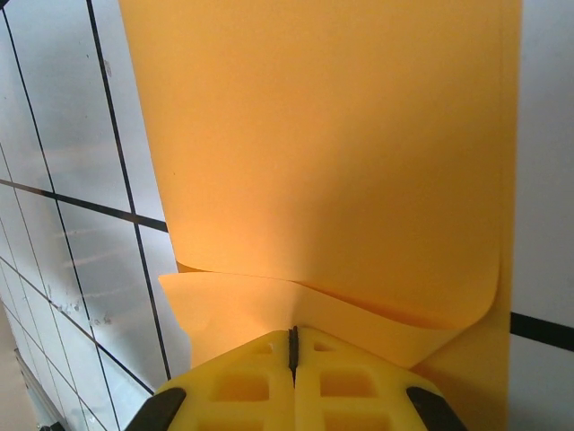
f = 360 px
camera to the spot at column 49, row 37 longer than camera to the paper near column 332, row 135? yes
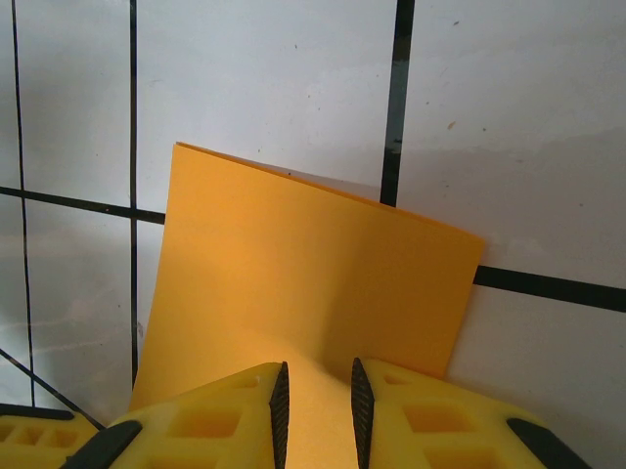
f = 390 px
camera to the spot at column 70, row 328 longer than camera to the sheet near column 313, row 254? yes
